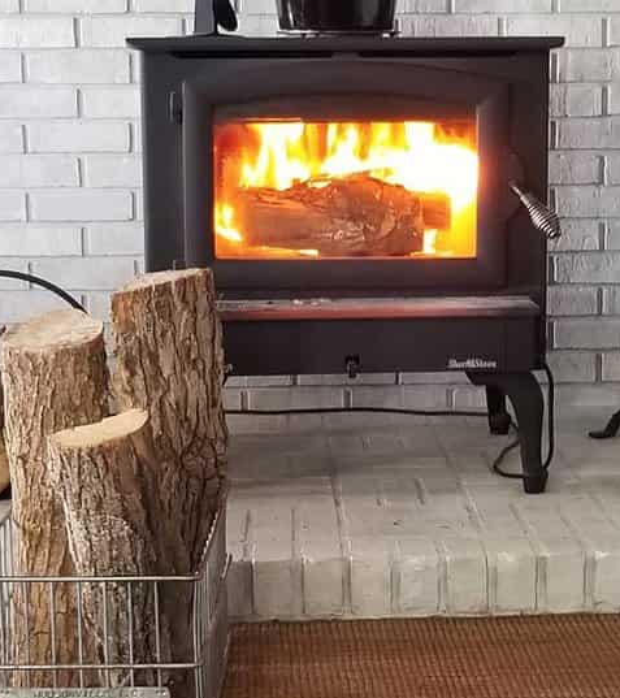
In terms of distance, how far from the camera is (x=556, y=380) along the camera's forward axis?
3310mm

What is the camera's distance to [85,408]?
6.82 feet

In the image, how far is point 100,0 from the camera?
317 centimetres

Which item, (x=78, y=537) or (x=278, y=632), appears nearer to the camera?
(x=78, y=537)

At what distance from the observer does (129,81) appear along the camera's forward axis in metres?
3.21

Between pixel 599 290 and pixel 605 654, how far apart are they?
1.23 metres

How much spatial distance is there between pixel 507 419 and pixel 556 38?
0.85 metres

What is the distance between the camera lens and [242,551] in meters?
2.39

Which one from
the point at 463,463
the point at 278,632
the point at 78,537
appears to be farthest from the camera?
the point at 463,463

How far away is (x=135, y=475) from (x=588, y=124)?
168 cm

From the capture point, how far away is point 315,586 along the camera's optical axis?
2366 millimetres

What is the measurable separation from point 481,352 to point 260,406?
0.79 metres

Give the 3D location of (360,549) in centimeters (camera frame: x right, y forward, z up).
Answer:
(8, 239, -32)

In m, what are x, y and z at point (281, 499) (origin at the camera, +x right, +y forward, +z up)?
(-0.05, 2.66, -0.26)

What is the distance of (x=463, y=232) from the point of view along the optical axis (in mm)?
2728

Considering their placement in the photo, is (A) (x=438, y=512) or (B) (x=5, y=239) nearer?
(A) (x=438, y=512)

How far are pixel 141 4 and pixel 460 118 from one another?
876mm

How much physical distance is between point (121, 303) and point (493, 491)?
0.86m

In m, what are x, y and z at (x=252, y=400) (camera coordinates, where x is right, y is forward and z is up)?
(-0.13, 3.32, -0.11)

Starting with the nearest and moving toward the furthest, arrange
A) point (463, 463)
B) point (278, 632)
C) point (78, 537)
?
1. point (78, 537)
2. point (278, 632)
3. point (463, 463)

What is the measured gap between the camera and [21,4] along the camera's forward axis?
3.17 meters

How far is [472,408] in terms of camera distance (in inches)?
131
